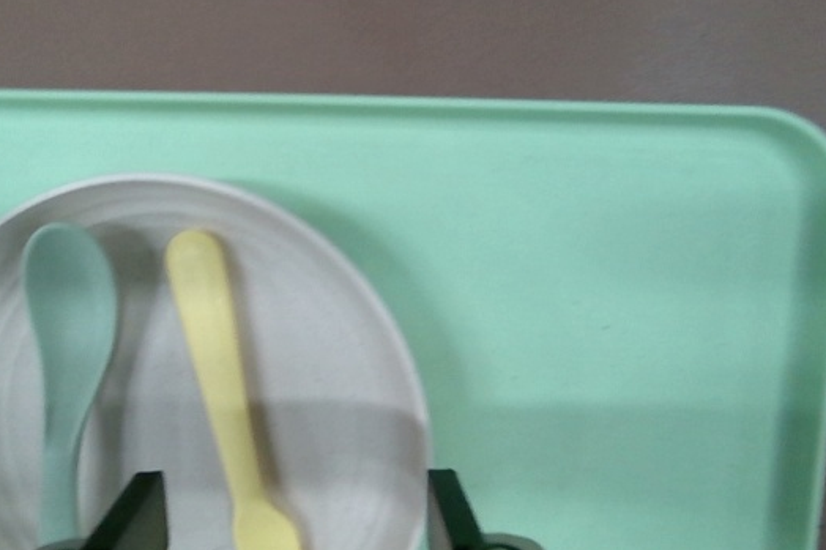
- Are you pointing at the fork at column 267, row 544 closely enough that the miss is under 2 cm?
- no
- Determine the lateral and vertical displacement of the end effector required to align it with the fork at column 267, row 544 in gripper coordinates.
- 1.5 cm left, 5.2 cm down
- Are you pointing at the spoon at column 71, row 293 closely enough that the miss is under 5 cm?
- no
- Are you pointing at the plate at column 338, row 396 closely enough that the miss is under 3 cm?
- yes
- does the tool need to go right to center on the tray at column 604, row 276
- yes
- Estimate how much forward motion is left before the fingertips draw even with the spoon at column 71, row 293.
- approximately 6.7 cm
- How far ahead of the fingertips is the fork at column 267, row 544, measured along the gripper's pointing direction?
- approximately 6.3 cm
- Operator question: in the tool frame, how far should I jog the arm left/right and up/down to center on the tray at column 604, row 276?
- 10.8 cm right, 5.1 cm up
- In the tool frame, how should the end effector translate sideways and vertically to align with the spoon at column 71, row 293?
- 8.6 cm left, 4.4 cm up
